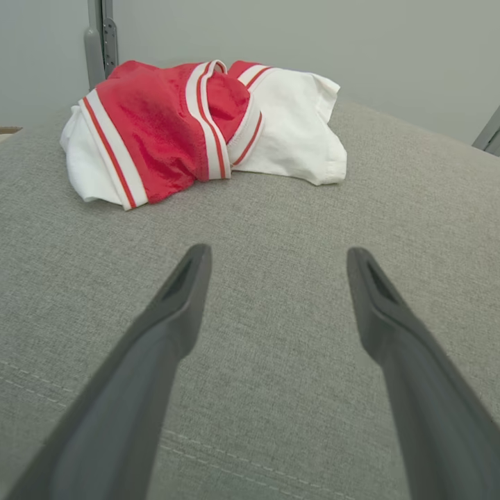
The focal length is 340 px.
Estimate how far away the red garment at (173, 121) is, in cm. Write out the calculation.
True size ≈ 12.2 cm
Endpoints: (98, 147), (249, 95)
Size in the image = √((249 - 98)² + (147 - 95)²) = 160 px
Distance from the camera = focal length × true size / size in the image = 340 × 12.2 / 160 = 25.9 cm
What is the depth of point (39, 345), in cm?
18.2
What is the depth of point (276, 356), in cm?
19.9
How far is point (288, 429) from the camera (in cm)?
18.1
